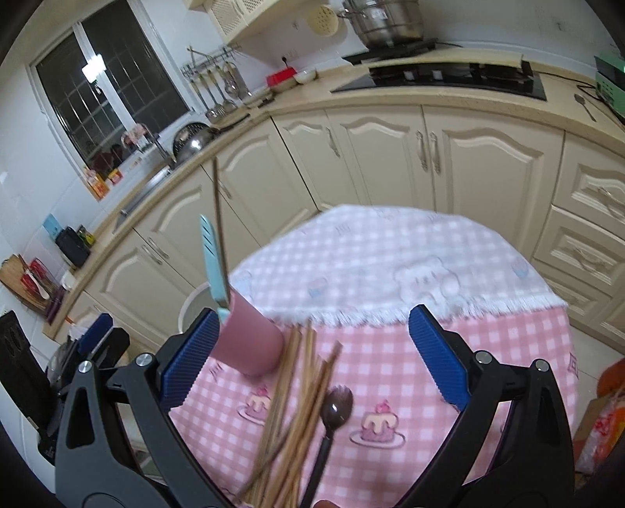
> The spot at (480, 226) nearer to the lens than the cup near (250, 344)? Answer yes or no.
no
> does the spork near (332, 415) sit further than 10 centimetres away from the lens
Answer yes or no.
yes
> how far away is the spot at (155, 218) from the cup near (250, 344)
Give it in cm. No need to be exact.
96 centimetres
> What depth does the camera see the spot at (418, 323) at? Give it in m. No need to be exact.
0.10 metres
